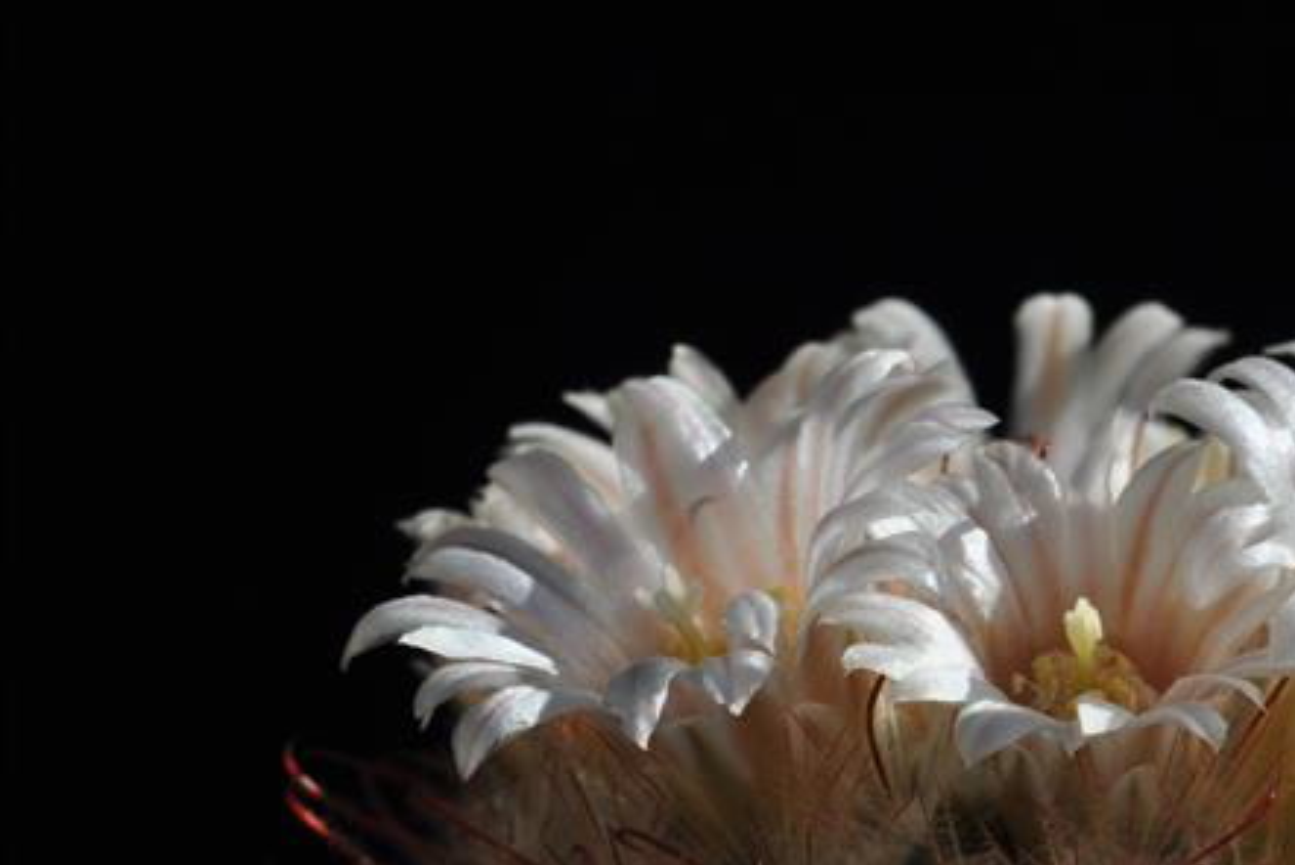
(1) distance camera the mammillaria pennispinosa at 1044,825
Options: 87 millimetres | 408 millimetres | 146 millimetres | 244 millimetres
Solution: 146 millimetres
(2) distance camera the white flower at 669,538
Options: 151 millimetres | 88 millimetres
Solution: 151 millimetres
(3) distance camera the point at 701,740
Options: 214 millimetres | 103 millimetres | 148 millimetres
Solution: 148 millimetres
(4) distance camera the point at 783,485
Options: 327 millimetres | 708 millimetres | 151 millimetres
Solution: 151 millimetres
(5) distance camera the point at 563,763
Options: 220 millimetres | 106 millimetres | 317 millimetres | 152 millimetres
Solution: 152 millimetres
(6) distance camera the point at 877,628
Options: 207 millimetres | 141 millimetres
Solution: 141 millimetres
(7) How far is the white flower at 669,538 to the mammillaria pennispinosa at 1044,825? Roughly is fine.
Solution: 18 millimetres
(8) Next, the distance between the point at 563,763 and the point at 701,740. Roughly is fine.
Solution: 7 millimetres
